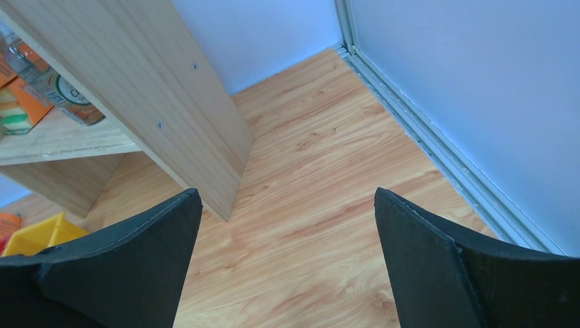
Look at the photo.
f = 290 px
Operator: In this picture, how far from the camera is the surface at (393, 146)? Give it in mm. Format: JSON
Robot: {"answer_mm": 493}
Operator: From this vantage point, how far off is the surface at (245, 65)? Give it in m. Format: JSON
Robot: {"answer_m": 0.746}
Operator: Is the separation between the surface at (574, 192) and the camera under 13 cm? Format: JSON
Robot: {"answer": false}
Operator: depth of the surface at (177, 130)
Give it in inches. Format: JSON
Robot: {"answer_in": 16.2}
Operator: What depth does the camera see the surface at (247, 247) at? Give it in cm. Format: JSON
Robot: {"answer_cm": 46.8}
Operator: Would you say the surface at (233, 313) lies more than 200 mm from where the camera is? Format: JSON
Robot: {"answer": true}
